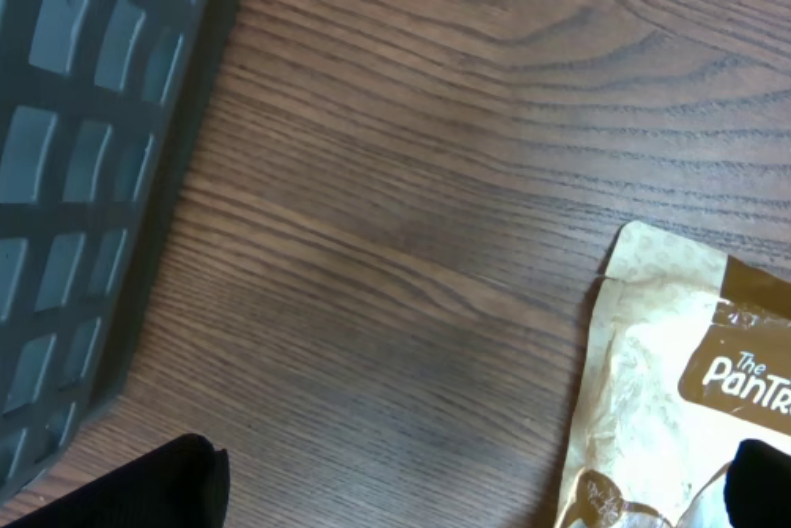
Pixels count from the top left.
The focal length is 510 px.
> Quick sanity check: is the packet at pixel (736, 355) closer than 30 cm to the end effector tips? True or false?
True
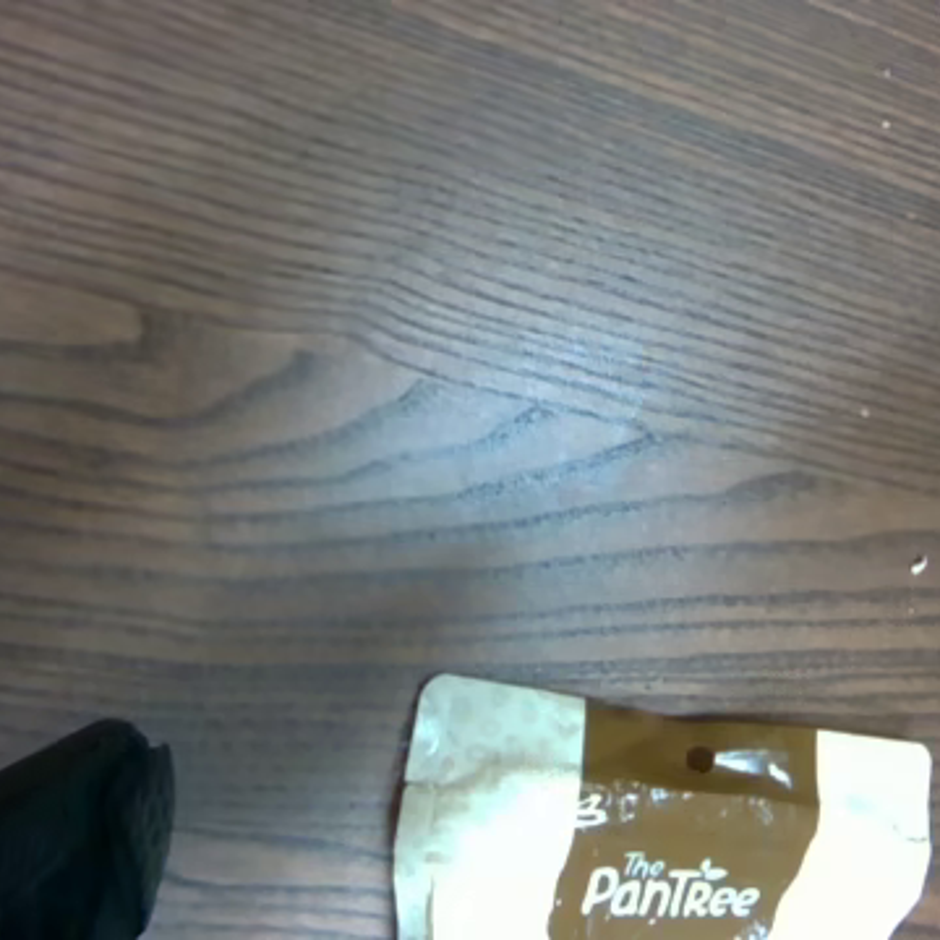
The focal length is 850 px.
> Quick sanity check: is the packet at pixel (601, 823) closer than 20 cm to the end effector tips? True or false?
True
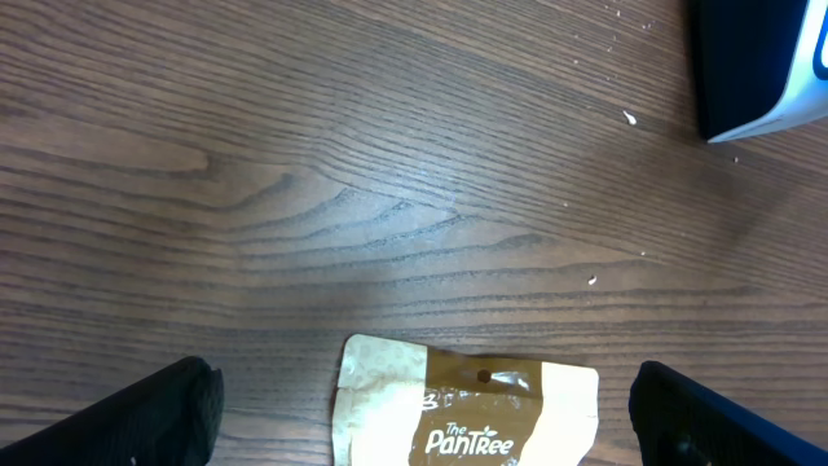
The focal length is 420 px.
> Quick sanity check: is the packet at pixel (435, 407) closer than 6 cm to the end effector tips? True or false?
False
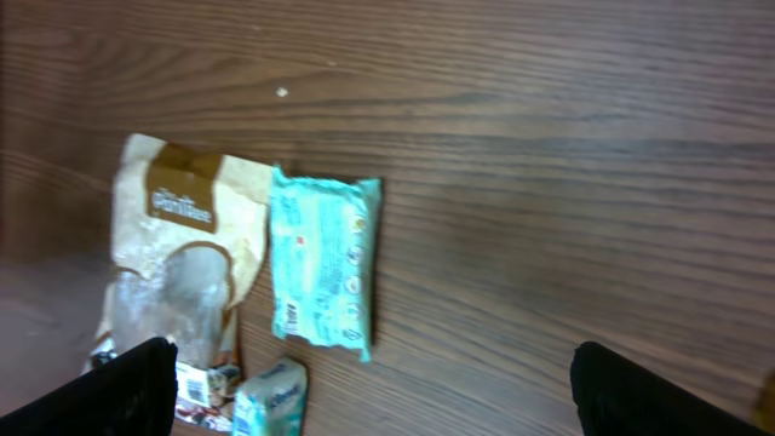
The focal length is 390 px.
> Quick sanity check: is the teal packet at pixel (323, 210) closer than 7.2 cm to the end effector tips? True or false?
False
